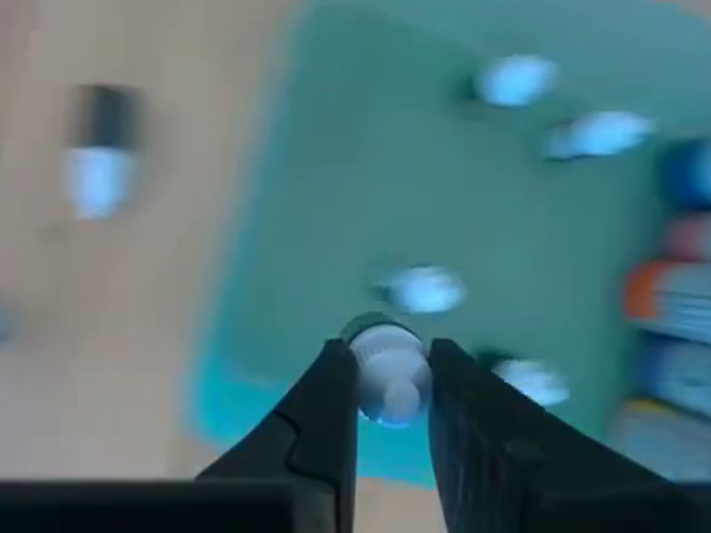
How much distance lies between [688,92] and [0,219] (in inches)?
12.52

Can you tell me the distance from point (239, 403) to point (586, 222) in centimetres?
18.4

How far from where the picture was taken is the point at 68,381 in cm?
20.9

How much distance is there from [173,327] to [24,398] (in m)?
0.063

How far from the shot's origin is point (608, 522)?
0.150ft

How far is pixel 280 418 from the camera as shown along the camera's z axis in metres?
0.069

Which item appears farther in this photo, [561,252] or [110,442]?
[561,252]

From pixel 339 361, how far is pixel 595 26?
0.246 meters

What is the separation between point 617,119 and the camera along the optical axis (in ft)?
0.738

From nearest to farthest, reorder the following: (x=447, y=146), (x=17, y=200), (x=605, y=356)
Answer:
1. (x=17, y=200)
2. (x=447, y=146)
3. (x=605, y=356)

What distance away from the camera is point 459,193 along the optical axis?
25.1cm

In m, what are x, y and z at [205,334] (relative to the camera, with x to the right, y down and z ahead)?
(-0.062, 0.028, 0.223)

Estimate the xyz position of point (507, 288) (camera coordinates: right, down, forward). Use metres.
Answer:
(0.071, 0.010, 0.260)

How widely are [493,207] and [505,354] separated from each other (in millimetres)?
70

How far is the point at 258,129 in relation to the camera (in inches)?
8.86

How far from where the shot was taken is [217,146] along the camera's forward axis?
0.725 feet

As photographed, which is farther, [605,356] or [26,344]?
[605,356]

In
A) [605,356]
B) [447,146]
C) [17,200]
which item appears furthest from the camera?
[605,356]

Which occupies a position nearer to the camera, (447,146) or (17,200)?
(17,200)

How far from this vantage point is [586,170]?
269mm

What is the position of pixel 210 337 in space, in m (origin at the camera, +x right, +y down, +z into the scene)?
(-0.060, 0.029, 0.224)

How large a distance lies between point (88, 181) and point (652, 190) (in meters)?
0.258

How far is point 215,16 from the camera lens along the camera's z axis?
0.218 meters
